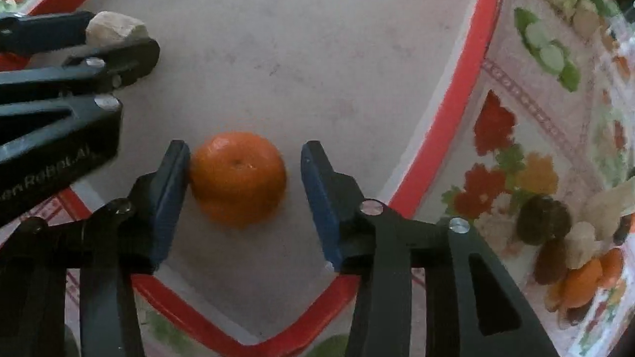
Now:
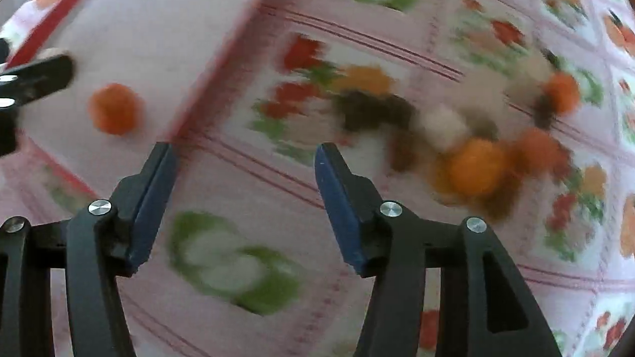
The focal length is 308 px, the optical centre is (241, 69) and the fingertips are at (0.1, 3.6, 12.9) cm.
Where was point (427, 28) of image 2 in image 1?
[582, 119]
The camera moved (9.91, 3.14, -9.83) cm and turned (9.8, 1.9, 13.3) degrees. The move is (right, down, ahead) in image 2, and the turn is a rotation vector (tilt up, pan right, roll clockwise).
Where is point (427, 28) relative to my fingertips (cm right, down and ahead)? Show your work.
Same point in image 1: (582, 119)
Lens distortion: too large to triangulate
Depth ≈ 21.7 cm
Right of the camera ≈ 15.2 cm
Down from the camera ≈ -3.3 cm
Offset = (right, down, depth) - fingertips = (15.2, -3.3, 21.7) - (0.1, 3.6, 12.9) = (15.1, -6.9, 8.8) cm
If I closed now, would that point be between the fingertips? no
